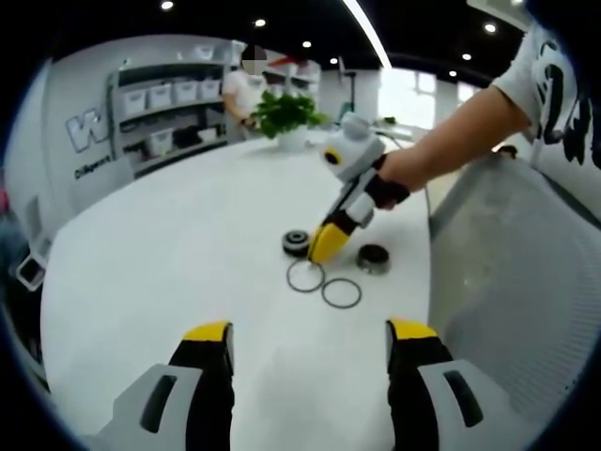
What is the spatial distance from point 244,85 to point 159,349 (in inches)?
71.96

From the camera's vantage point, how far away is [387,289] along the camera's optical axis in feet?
0.700

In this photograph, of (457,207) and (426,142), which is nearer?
(426,142)

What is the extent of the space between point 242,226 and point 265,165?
1.338 ft

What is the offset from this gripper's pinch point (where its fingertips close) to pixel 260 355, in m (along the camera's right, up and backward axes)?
(-0.044, -0.053, -0.034)

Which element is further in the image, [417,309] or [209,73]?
[209,73]

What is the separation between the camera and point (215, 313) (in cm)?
18.5

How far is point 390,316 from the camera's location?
0.599 feet

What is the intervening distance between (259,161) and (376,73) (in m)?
4.854

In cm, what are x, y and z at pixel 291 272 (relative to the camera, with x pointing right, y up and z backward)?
(-1.8, -5.2, -24.1)

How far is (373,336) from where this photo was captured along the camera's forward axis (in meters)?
0.165

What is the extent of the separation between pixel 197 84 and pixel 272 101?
66.19 inches

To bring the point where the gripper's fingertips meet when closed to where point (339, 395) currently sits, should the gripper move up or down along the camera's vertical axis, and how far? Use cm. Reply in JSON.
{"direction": "down", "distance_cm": 7.4}

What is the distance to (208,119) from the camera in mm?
2331

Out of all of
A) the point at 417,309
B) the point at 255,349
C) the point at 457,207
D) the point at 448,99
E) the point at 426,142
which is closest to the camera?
the point at 255,349

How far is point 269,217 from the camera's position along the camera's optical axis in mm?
356

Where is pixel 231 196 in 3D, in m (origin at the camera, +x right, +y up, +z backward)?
(-0.176, 0.079, -0.442)

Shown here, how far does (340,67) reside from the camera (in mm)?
1562

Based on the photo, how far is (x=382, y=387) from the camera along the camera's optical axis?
120mm

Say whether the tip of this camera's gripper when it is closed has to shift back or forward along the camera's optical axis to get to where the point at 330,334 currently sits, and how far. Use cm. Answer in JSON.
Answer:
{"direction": "forward", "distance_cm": 5.4}

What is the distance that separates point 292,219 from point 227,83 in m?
1.708

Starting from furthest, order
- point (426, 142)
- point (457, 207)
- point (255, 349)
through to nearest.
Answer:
point (457, 207)
point (426, 142)
point (255, 349)

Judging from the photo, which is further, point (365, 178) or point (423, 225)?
point (423, 225)

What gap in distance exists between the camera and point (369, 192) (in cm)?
22.4

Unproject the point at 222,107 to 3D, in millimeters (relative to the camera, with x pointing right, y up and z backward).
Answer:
(-1271, 1850, -2404)

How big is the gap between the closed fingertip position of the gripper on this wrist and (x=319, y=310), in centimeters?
8.3

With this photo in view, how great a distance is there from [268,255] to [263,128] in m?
0.757
